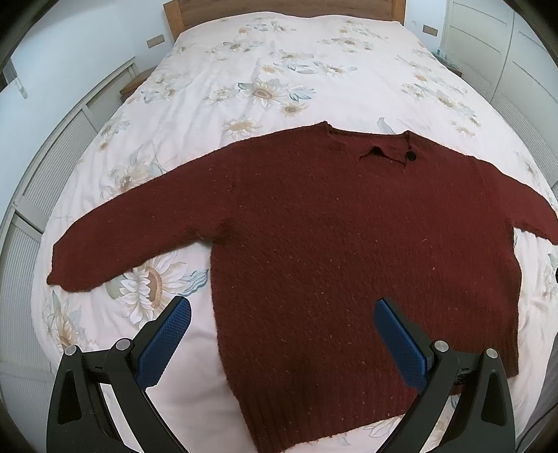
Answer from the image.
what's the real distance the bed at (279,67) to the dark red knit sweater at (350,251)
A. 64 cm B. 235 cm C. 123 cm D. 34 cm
A
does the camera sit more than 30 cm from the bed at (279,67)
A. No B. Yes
B
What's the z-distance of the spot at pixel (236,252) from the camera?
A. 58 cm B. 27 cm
B
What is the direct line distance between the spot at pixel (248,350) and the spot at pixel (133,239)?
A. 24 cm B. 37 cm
A
